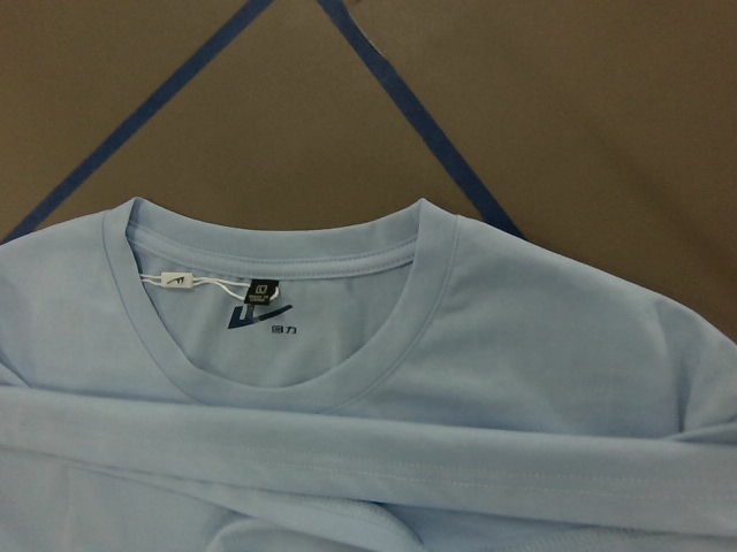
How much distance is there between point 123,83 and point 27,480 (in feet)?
0.775

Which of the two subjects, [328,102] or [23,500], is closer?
[328,102]

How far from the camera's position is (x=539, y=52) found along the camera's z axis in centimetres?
24.4

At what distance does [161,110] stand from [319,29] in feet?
0.322

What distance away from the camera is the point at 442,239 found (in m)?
0.250

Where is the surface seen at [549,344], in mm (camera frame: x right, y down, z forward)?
(81, 32, 240)

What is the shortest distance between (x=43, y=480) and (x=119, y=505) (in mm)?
53

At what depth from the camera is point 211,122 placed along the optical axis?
28.5 centimetres

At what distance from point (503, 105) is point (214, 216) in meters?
0.157

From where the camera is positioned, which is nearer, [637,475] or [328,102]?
[637,475]

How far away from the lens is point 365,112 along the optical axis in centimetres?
26.4

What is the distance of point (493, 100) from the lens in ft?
0.815

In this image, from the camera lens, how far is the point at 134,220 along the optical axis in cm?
29.4

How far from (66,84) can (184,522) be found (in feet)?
0.843

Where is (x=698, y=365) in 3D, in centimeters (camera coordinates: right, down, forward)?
(13.9, 3.8, 22.4)

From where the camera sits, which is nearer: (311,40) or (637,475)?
(637,475)

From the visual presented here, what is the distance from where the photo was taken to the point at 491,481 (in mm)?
245

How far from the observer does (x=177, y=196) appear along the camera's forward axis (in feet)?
0.949

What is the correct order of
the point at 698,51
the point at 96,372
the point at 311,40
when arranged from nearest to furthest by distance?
the point at 698,51
the point at 311,40
the point at 96,372

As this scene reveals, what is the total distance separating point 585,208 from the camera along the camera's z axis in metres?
0.237

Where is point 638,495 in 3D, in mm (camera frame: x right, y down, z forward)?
(116, 95, 229)

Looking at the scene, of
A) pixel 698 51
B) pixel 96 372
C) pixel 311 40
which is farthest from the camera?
pixel 96 372

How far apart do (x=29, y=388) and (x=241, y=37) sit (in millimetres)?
235
